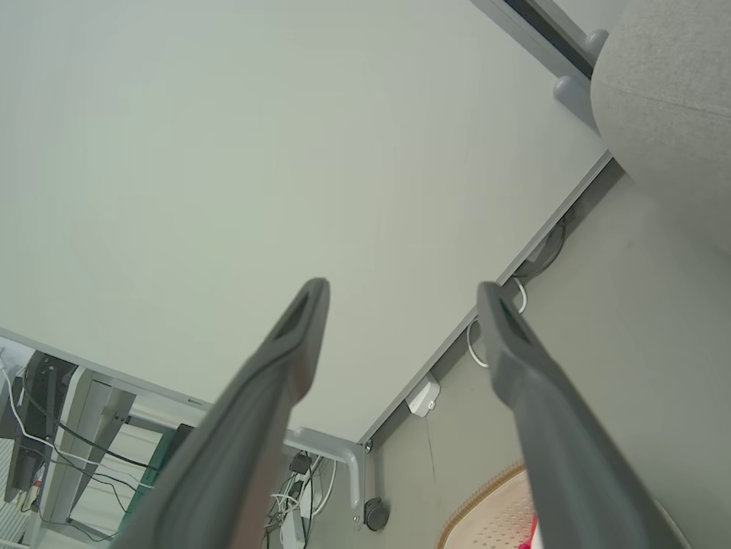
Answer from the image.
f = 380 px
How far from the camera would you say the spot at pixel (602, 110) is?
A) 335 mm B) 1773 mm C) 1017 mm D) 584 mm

A) 335 mm

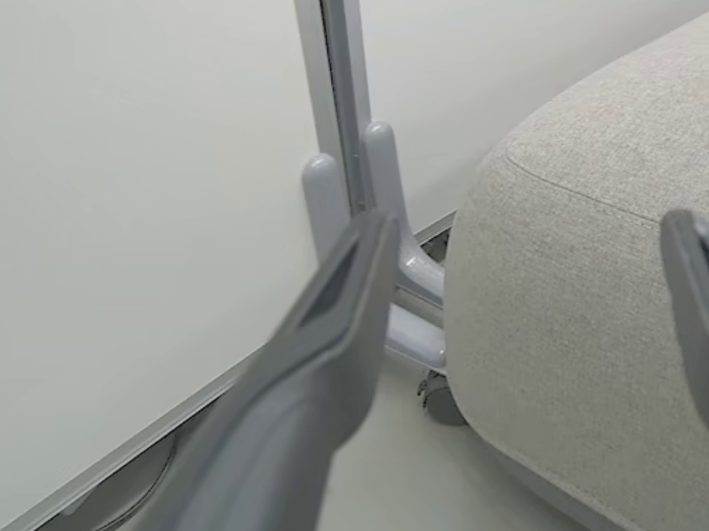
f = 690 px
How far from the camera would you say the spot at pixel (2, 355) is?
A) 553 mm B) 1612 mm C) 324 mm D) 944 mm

A) 553 mm

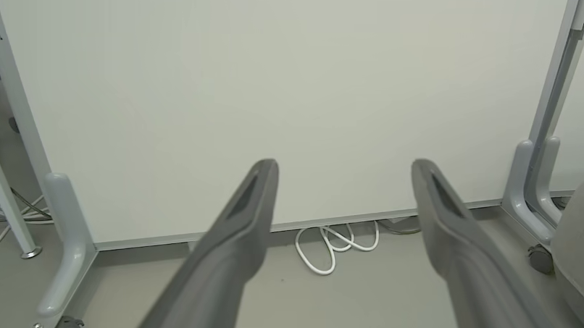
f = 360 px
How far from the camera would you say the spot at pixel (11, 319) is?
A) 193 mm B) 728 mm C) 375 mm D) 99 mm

B) 728 mm

